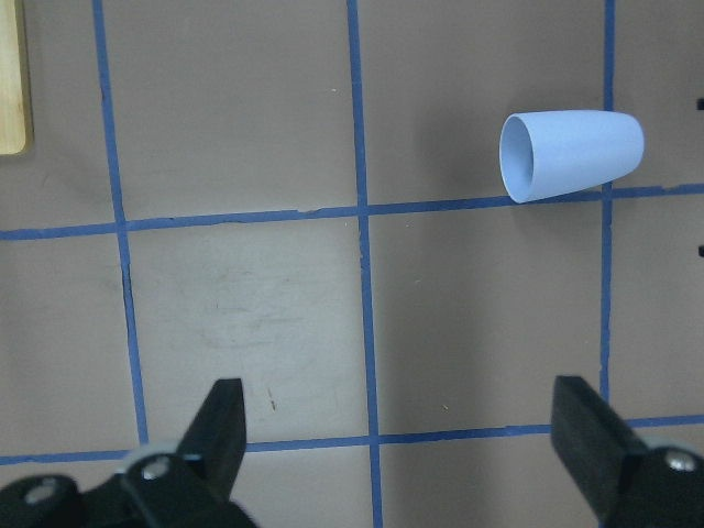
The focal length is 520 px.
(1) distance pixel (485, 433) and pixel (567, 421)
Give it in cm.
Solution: roughly 43.0 cm
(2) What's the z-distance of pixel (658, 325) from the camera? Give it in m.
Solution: roughly 0.520 m
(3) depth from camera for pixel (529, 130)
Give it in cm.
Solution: roughly 42.7 cm
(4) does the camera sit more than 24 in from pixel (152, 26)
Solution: no
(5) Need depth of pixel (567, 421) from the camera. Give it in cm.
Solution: roughly 13.4 cm
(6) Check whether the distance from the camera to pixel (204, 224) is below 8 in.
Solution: no
